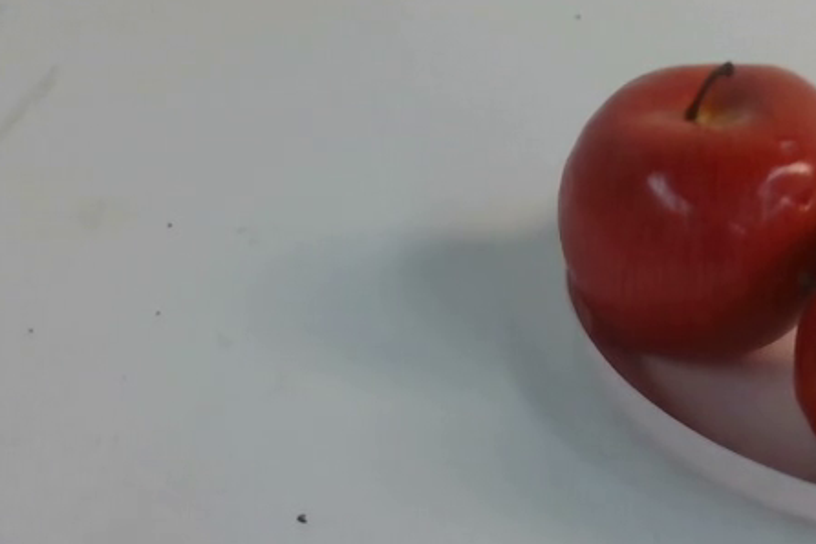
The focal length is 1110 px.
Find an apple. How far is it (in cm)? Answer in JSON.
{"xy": [710, 189], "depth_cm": 27.8}
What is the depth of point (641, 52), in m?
0.492
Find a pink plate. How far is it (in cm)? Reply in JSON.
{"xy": [730, 420], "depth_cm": 30.8}
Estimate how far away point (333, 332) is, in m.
0.354
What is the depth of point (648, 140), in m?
0.289
